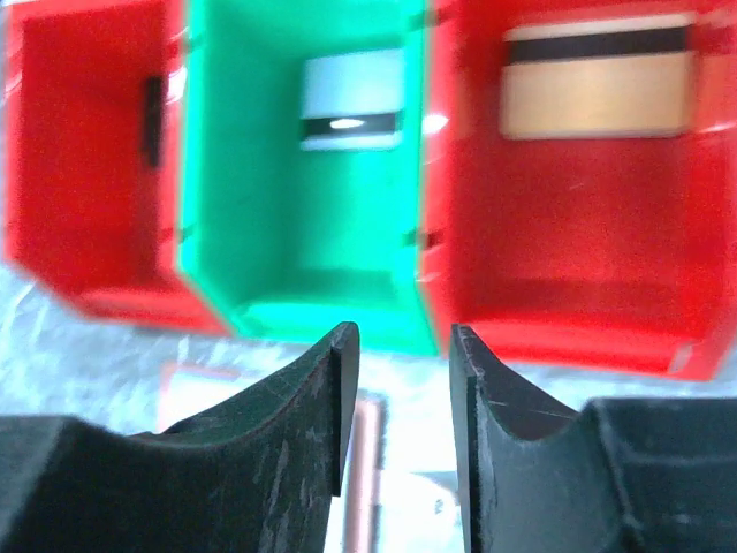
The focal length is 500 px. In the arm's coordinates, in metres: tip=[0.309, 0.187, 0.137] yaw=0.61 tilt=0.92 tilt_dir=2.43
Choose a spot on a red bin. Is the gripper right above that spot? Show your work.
Red bin: pixel (591, 259)
Going straight down, the gripper lands at: (479, 312)
Error right in the picture ≈ 0.055 m
Error up in the picture ≈ 0.026 m
Picture right, in the arm's axes = (cos(yaw), sin(yaw)) = (cos(0.61), sin(0.61)) = (0.820, 0.573)
Picture up, in the arm's axes = (-sin(yaw), cos(yaw)) = (-0.573, 0.820)
Move = error right · picture right + error up · picture up = 0.055 · (0.820, 0.573) + 0.026 · (-0.573, 0.820) = (0.030, 0.053) m
Goal = tip + move = (0.309, 0.187) + (0.030, 0.053) = (0.339, 0.240) m
Distance to move = √(0.030² + 0.053²) = 0.061 m
Lined up (within 0.02 m)? 0.061 ≥ 0.02, so no
